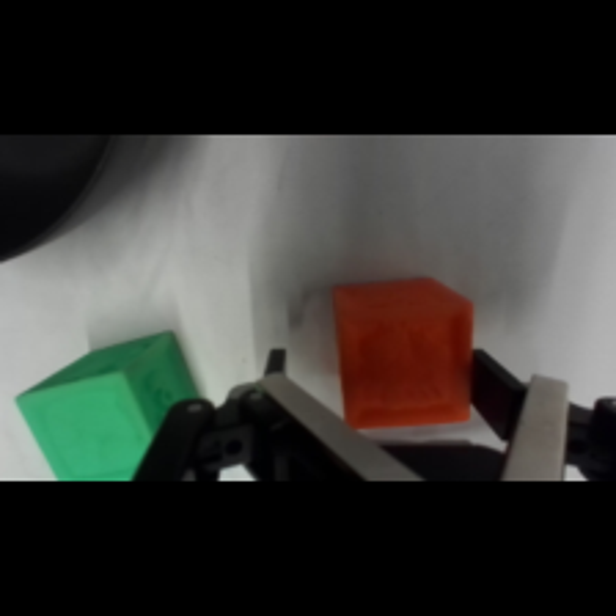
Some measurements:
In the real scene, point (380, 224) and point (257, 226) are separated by 6.3 cm, point to point.
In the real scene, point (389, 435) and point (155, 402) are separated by 12.8 cm, point to point.
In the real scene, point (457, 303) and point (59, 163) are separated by 19.7 cm, point to point.
